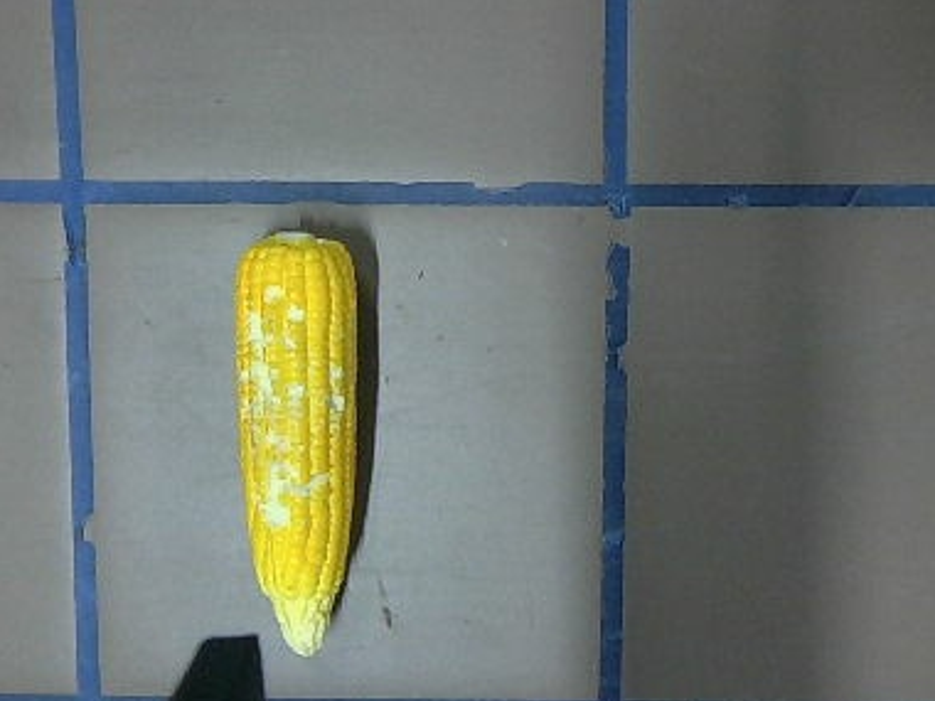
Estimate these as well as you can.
Operator: How far ahead of your fingertips is the corn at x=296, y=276, counting only the way the gripper faces? Tell me briefly.
Robot: It's 30.6 centimetres.
Operator: Does aligning the hand with the corn involve moving right? Yes or no?
Robot: No
Operator: In the picture from the camera on the wrist, what's the up/down difference between the corn and the gripper's direction line? Tell me briefly.
Robot: Looks like 1.4 centimetres up.
